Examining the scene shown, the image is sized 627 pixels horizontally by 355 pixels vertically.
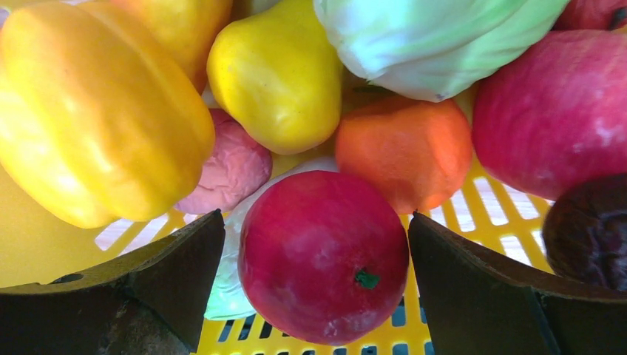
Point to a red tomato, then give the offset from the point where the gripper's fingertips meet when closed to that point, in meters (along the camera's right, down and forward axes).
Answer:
(323, 255), offset (0.003, 0.010, -0.033)

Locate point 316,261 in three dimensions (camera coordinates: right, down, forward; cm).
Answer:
(-0.1, 2.9, 11.6)

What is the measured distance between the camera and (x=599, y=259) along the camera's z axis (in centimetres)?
10.1

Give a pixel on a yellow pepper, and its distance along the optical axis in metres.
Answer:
[96, 119], 0.107 metres

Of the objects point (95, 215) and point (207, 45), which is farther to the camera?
point (207, 45)

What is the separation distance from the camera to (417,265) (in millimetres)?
134

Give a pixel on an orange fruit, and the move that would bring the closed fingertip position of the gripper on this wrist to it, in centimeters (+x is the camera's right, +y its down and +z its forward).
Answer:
[403, 151], offset (4.0, -3.0, -0.4)

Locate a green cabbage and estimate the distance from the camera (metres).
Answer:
(437,38), 0.101 metres

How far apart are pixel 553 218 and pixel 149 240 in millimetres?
196

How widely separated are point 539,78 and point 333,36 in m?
0.08

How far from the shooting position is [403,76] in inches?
4.72

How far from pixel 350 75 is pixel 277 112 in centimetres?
7.0

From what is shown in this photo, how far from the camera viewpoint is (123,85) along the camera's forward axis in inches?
4.42

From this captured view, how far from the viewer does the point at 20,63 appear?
0.10 m

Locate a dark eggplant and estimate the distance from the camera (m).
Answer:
(588, 230), 0.103 m

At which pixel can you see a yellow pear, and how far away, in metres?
(277, 74), 0.143 metres

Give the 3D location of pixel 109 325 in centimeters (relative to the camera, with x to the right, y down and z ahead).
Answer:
(-4.4, 3.0, 6.6)

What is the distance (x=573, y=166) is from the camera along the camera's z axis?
0.12 meters

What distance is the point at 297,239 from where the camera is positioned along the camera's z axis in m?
0.12

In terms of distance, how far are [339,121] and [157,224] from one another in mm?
124

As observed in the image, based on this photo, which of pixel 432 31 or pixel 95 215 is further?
pixel 95 215

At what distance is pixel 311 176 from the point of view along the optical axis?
139 mm

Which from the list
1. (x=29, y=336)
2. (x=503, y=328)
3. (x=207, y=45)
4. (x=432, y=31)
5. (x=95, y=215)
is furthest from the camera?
(x=207, y=45)
